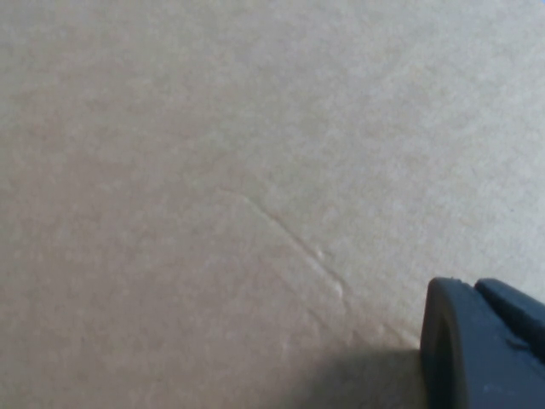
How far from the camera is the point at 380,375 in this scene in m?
0.114

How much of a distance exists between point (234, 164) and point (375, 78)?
0.059 meters

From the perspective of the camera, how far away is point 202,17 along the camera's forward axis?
0.171m

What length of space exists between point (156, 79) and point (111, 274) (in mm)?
64

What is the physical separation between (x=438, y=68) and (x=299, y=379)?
0.115 metres

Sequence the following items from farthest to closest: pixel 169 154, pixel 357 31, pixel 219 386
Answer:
pixel 357 31, pixel 169 154, pixel 219 386

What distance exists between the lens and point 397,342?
118 mm

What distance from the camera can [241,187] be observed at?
0.135m

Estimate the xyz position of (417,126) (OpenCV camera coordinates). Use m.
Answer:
(0.045, -0.026, 0.156)

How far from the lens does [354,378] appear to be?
113mm

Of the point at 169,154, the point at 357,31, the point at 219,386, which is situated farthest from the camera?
the point at 357,31

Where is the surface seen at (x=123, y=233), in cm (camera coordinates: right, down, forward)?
(-3.4, 0.5, 12.4)

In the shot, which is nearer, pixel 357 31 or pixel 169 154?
pixel 169 154

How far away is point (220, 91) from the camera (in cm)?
15.3

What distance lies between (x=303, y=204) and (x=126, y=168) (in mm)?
47

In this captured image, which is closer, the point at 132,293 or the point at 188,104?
the point at 132,293

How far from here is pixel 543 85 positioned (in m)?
0.175

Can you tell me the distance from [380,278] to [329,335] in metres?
0.020

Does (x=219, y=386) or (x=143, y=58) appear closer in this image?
(x=219, y=386)

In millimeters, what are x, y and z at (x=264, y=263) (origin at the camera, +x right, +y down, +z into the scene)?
(-1, 13, 124)

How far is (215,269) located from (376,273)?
0.040 m

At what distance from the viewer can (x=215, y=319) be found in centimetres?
11.5

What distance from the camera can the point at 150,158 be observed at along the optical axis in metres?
0.136
